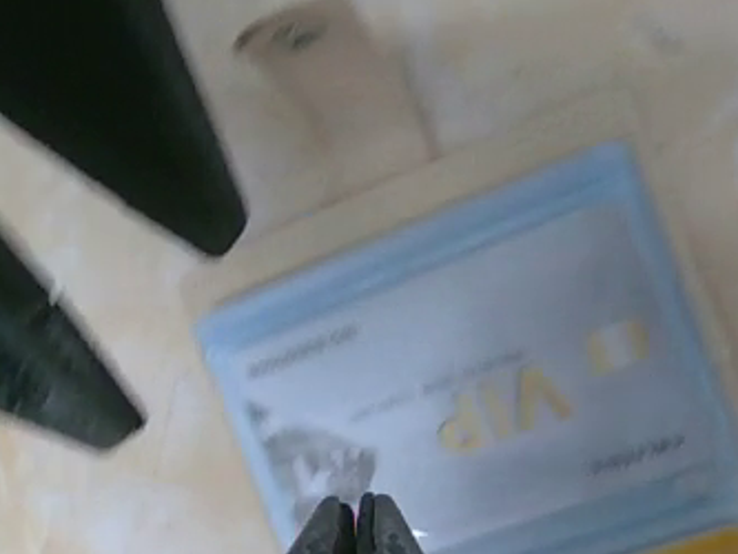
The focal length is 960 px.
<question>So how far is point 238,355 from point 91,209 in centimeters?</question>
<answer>5.1</answer>
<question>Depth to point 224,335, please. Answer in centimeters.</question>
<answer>20.3</answer>
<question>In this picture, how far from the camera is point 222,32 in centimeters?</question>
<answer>21.3</answer>
